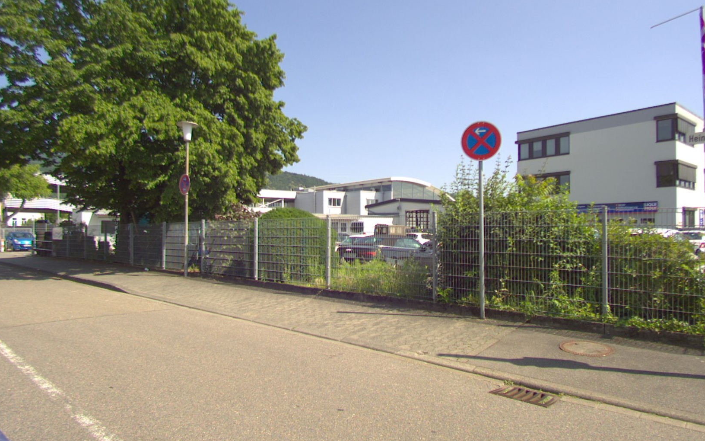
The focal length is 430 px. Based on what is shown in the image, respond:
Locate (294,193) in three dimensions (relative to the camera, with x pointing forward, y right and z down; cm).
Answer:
(7934, -1078, -480)

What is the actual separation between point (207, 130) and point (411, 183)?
2621 inches

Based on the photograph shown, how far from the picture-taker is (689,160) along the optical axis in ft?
118

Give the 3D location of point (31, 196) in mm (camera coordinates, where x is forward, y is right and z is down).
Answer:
(43963, -33774, -2453)

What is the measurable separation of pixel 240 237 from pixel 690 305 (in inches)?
412

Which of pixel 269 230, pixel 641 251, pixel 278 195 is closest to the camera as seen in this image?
pixel 641 251

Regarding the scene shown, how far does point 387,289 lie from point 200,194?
891 centimetres

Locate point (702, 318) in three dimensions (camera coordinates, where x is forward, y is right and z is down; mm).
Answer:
(5999, 4701, 1283)

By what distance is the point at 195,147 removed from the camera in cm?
1359

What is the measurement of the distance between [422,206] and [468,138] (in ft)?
153

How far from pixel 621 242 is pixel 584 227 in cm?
50

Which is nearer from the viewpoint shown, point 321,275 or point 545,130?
point 321,275

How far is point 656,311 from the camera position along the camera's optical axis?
5837 mm

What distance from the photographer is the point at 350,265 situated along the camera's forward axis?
10612 millimetres

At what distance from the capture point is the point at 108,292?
11095mm

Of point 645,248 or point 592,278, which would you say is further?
point 592,278

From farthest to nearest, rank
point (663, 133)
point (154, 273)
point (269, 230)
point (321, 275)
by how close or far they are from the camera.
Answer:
1. point (663, 133)
2. point (154, 273)
3. point (269, 230)
4. point (321, 275)

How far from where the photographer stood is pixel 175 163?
15051 mm

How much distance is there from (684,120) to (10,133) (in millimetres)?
43060

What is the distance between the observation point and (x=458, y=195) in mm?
8598

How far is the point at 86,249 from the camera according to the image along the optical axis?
18811 mm

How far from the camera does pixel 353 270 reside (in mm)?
10496
